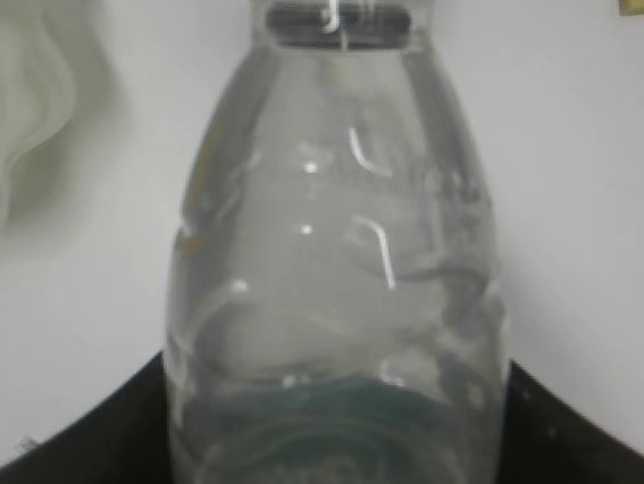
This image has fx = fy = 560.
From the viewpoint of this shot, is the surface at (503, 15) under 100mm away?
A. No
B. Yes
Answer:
A. No
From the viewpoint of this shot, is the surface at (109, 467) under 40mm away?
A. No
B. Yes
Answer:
A. No
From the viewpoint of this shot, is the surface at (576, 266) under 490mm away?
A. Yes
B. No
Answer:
A. Yes
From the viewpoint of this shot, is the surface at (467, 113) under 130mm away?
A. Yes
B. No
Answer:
B. No
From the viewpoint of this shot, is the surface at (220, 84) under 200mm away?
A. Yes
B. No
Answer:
B. No
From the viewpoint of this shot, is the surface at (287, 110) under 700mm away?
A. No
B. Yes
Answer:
B. Yes
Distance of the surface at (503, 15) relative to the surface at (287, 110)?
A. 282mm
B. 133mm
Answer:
B. 133mm
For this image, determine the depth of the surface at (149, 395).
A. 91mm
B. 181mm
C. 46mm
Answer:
A. 91mm
